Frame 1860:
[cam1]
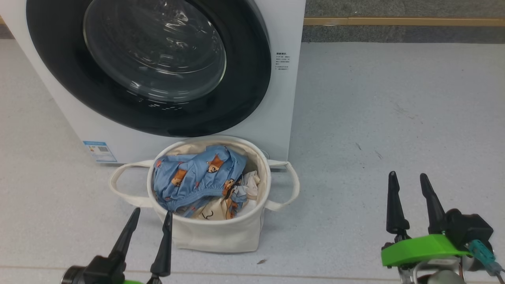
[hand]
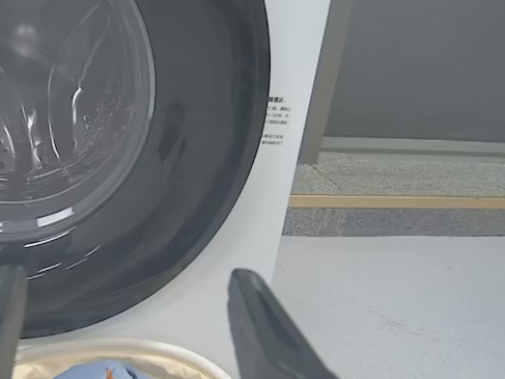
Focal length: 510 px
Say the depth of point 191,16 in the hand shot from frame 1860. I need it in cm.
43.8 centimetres.
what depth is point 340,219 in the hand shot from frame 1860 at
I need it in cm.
140.9 centimetres.
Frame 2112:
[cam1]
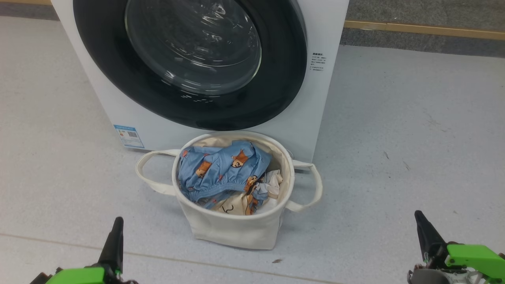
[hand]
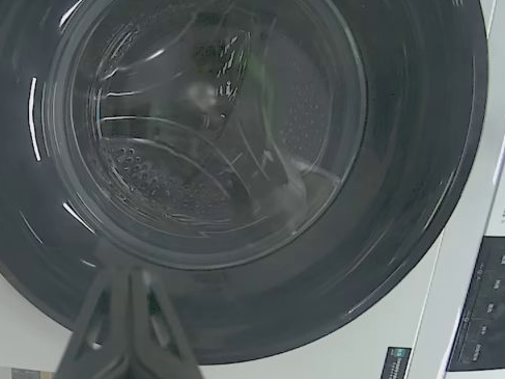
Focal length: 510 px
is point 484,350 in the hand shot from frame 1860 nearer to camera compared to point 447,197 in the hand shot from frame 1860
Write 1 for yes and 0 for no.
1
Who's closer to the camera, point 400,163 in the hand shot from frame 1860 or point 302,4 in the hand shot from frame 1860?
Point 302,4 in the hand shot from frame 1860.
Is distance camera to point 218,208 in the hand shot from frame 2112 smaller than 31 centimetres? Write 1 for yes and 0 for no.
0
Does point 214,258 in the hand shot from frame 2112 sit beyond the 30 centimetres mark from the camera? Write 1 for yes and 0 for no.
1
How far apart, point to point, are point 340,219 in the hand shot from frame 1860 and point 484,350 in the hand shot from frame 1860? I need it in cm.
47.9 centimetres.
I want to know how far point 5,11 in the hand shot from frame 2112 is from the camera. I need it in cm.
43.5 centimetres.
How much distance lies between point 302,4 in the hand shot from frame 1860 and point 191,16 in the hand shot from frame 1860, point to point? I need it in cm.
10.7 centimetres.
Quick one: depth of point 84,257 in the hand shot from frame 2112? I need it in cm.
50.2 centimetres.
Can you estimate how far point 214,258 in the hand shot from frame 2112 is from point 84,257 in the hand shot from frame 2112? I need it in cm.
13.5 centimetres.
